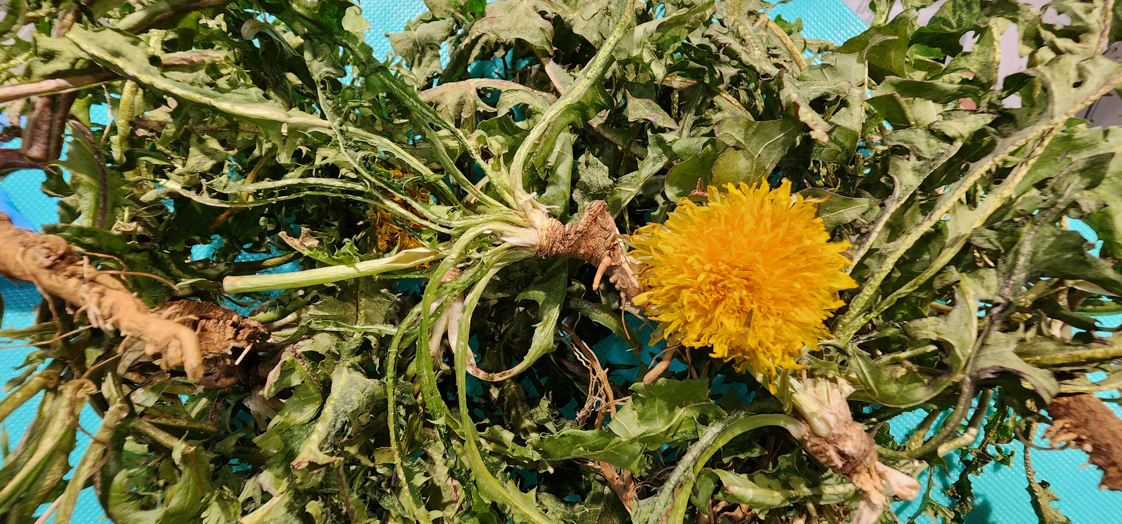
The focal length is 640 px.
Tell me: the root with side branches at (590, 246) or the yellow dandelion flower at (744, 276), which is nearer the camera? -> The yellow dandelion flower.
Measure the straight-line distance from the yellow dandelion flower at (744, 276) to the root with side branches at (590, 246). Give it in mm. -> Approximately 33 millimetres.
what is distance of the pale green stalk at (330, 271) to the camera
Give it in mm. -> Approximately 119 millimetres.
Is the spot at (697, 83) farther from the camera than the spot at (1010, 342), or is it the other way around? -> The spot at (697, 83).
